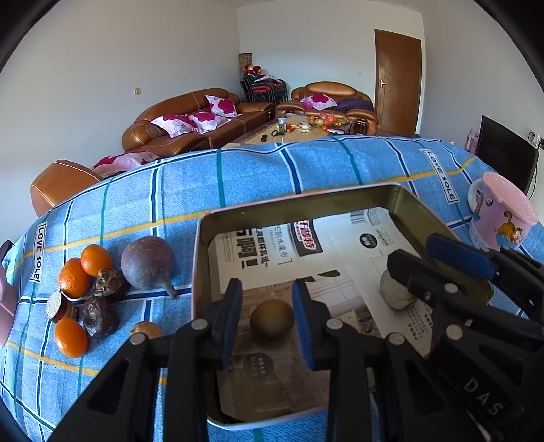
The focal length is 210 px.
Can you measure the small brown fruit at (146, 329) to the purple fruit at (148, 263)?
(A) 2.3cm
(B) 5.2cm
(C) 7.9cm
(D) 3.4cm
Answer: B
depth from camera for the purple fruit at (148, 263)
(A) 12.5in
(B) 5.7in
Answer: B
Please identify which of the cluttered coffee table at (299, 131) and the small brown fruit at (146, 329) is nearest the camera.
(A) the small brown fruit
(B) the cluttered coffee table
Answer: A
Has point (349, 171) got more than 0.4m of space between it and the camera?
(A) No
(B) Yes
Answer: A
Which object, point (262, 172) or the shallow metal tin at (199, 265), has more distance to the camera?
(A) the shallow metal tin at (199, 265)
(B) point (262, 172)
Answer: B
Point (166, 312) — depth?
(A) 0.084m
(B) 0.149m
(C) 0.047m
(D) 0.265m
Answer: B
